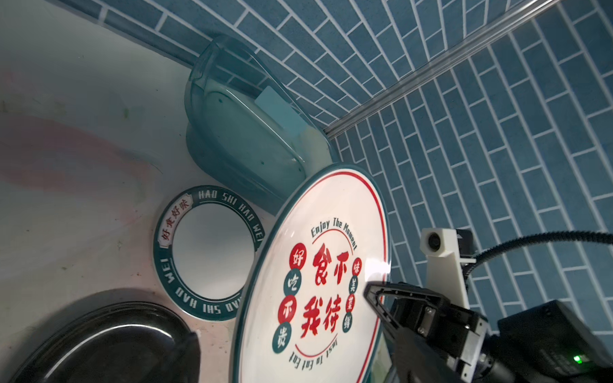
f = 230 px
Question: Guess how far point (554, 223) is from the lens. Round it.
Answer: ~0.54 metres

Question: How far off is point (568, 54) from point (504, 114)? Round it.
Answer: ~0.14 metres

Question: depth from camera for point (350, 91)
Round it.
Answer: ~0.69 metres

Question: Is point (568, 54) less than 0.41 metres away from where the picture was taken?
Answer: No

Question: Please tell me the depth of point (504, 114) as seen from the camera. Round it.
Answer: ~0.60 metres

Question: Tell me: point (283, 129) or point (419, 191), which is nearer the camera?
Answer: Point (283, 129)

